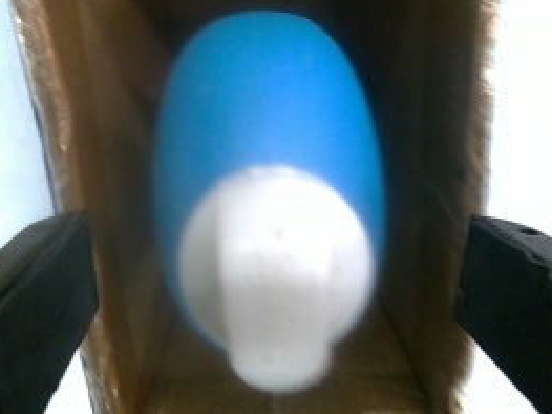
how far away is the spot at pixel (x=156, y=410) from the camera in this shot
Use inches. 5.2 in.
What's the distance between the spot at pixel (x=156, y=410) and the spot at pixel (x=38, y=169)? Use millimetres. 196 mm.
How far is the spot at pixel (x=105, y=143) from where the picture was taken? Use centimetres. 12.7 cm.
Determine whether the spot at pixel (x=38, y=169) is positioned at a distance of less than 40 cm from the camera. Yes.
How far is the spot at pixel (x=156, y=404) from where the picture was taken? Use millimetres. 134 mm.
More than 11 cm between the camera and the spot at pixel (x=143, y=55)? Yes.
